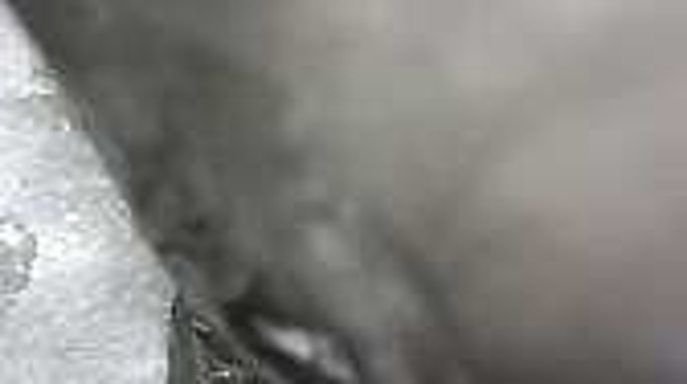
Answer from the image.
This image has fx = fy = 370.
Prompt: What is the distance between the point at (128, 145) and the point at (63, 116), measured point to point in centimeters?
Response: 15.7 cm.

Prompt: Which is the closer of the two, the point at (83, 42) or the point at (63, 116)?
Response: The point at (83, 42).

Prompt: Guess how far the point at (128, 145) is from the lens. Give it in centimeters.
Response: 12.1 cm.

